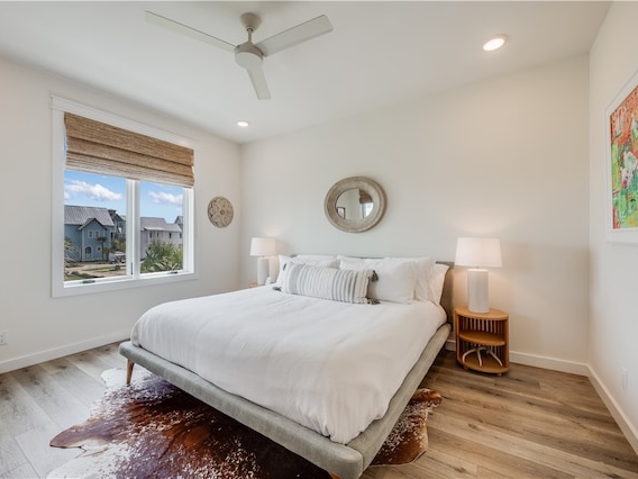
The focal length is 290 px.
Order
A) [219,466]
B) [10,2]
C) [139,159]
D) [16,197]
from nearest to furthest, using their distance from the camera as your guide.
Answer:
1. [219,466]
2. [10,2]
3. [16,197]
4. [139,159]

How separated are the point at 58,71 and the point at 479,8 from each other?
359cm

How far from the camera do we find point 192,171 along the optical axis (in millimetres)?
3989

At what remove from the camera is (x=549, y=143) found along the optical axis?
2.65 metres

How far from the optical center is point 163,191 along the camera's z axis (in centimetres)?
377

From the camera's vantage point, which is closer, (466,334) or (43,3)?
(43,3)

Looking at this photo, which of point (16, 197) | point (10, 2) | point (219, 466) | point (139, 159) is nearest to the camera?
point (219, 466)

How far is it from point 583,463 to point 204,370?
6.96ft

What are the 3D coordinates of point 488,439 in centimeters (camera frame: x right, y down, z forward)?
(99, 117, 175)

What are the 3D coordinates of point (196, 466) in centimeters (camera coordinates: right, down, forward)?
(-64, 118, 150)

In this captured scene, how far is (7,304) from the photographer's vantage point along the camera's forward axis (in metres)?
2.48

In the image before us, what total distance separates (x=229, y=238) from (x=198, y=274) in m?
0.77

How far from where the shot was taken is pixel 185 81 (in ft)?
9.27

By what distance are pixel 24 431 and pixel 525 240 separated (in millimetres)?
4008

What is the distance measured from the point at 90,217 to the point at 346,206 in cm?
289

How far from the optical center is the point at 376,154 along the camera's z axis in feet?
11.5

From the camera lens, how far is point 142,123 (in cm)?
340

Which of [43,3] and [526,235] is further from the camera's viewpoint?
[526,235]

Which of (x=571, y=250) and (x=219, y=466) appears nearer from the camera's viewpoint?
(x=219, y=466)

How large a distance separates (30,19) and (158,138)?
1.60 meters

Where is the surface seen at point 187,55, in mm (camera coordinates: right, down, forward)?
(-1116, -1547, 2417)

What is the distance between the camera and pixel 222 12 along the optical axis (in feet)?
6.50

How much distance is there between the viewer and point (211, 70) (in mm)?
2634
